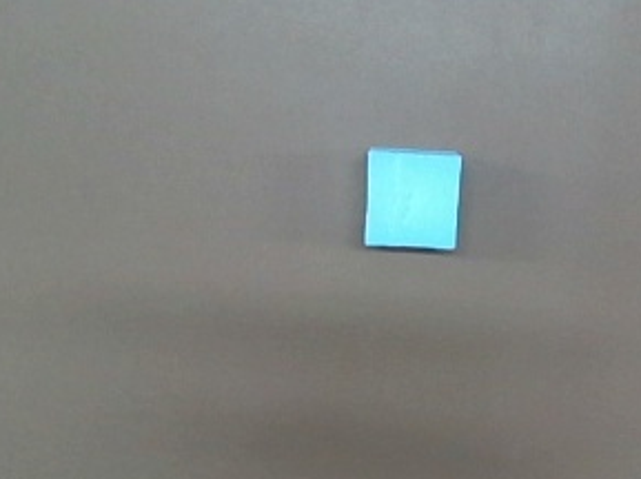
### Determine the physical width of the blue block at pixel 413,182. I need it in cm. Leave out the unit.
5.9

